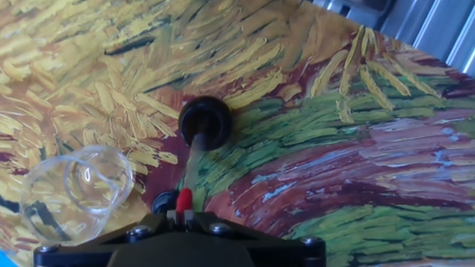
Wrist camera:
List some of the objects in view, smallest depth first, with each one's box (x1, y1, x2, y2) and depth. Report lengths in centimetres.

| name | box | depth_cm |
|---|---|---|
| black round knob | [179, 96, 233, 151] | 37.6 |
| black round knob | [152, 190, 179, 214] | 45.9 |
| clear plastic cup | [20, 145, 134, 245] | 48.7 |

